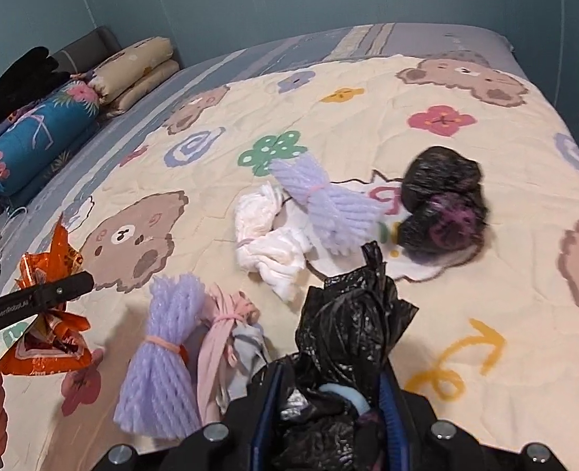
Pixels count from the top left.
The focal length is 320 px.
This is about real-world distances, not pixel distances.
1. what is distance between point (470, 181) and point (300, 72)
From point (470, 181) to point (300, 72) it is 52.0 cm.
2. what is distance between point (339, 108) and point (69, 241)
From point (339, 108) to point (69, 241) it is 50.9 cm.
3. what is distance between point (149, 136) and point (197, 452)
From point (149, 136) to point (197, 452) it is 79.2 cm.
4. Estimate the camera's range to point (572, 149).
The image puts point (572, 149) at a depth of 28.0 cm.
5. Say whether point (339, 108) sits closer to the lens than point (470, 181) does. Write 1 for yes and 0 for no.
0
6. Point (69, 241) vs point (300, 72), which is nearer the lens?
When point (69, 241) and point (300, 72) are compared by distance to the camera, the closer is point (69, 241).
